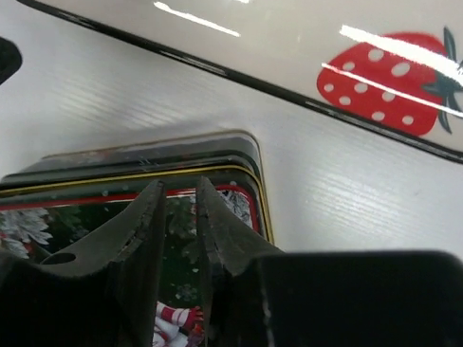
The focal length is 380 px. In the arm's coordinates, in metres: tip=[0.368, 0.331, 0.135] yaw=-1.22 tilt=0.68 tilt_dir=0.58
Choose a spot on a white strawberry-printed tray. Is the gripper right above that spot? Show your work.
White strawberry-printed tray: at (350, 12)
Where the gripper would land: (205, 148)
Error right in the image ≈ 0.079 m
Error up in the image ≈ 0.073 m
Image right, in the arm's axes = (cos(yaw), sin(yaw)) = (cos(-1.22), sin(-1.22)) = (0.344, -0.939)
Image up, in the arm's axes = (-sin(yaw), cos(yaw)) = (0.939, 0.344)
Move = error right × image right + error up × image up = 0.079 × (0.344, -0.939) + 0.073 × (0.939, 0.344) = (0.096, -0.049) m
Goal = tip + move = (0.368, 0.331) + (0.096, -0.049) = (0.464, 0.282) m
Distance to move = √(0.096² + (-0.049)²) = 0.108 m
Lined up (within 0.02 m)? 0.108 ≥ 0.02, so no
